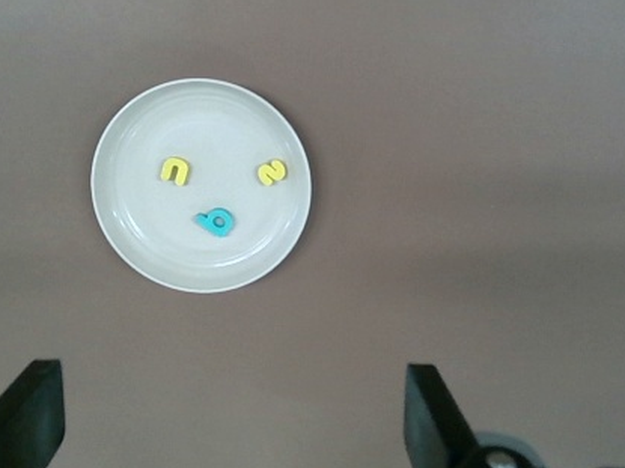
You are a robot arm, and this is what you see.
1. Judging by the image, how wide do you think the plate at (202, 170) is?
It's about 19.9cm across.
